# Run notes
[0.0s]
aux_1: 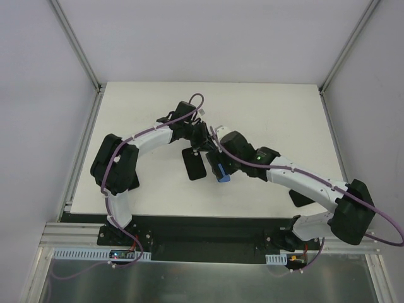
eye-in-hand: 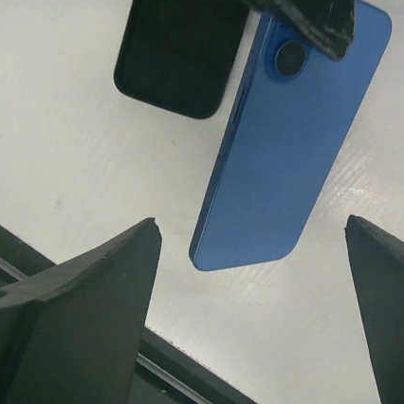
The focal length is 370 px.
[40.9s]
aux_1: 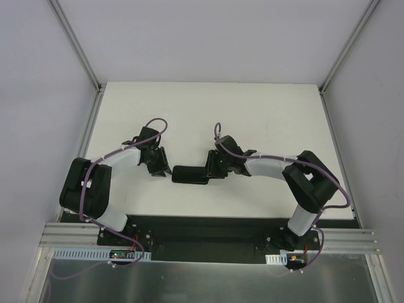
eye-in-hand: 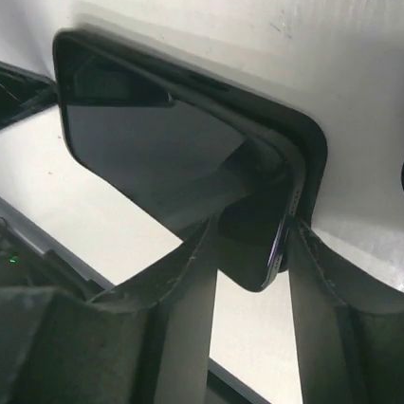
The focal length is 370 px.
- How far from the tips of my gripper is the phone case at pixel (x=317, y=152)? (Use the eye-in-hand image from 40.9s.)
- 4.1 cm, roughly.
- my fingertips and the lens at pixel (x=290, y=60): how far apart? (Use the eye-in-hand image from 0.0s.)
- It's 7.0 cm.
